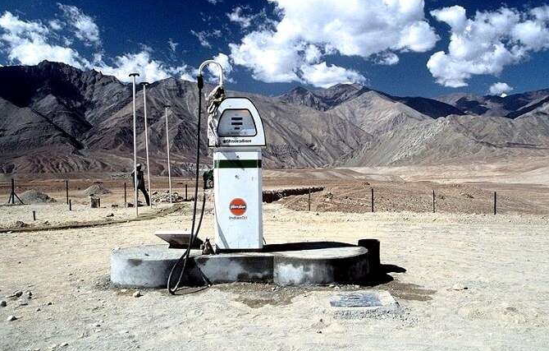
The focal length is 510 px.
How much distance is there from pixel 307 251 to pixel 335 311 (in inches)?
76.3

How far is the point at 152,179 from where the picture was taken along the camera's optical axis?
70120 mm

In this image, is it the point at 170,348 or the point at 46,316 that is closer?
the point at 170,348

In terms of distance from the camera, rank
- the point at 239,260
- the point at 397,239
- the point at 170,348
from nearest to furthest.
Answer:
the point at 170,348 < the point at 239,260 < the point at 397,239

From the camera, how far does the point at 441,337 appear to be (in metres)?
5.58

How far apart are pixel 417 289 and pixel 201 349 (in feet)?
12.2

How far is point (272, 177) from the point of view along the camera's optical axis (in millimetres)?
70812

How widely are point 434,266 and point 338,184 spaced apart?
127ft

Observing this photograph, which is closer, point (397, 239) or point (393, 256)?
point (393, 256)

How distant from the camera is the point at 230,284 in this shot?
7.76 m

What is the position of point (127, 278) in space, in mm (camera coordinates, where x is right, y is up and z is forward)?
(-2249, -1571, 7819)

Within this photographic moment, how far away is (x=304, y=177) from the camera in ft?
231

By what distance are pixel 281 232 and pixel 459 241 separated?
471 centimetres

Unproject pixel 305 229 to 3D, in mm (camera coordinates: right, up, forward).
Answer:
(907, -1577, 14887)

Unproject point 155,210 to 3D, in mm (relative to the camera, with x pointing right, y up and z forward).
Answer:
(-5051, -1464, 21683)

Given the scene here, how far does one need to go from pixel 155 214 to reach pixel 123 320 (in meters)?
14.0

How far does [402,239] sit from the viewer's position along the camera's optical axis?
42.5 feet

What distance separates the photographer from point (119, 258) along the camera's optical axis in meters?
7.95

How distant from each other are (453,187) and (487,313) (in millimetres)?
30713

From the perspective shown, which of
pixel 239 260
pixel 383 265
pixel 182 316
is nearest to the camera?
pixel 182 316

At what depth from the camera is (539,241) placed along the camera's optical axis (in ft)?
41.7

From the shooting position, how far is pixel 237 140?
803 cm

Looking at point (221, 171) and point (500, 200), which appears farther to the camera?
point (500, 200)
